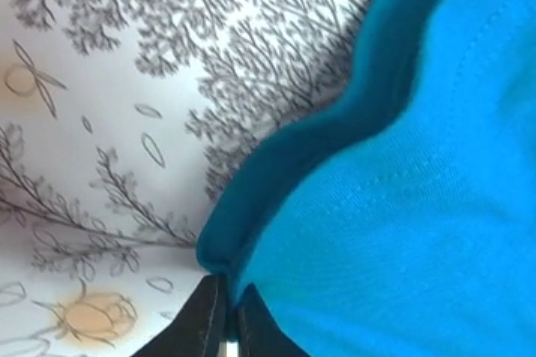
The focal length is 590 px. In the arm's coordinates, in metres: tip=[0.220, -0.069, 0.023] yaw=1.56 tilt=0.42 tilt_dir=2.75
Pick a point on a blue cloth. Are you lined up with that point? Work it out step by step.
Blue cloth: at (503, 228)
Going straight down, the gripper lands at: (223, 277)
Gap right in the picture ≈ 0.075 m
Gap up in the picture ≈ 0.012 m
Picture right, in the arm's axes = (cos(yaw), sin(yaw)) = (cos(1.56), sin(1.56)) = (0.011, 1.000)
Picture up, in the arm's axes = (-sin(yaw), cos(yaw)) = (-1.000, 0.011)
Move = gap right * picture right + gap up * picture up = 0.075 * (0.011, 1.000) + 0.012 * (-1.000, 0.011) = (-0.011, 0.075) m
Goal = tip + move = (0.220, -0.069) + (-0.011, 0.075) = (0.209, 0.006) m
Length of the move = sqrt((-0.011)^2 + 0.075^2) = 0.076 m
Lined up (within 0.02 m)? 0.076 >= 0.02, so no
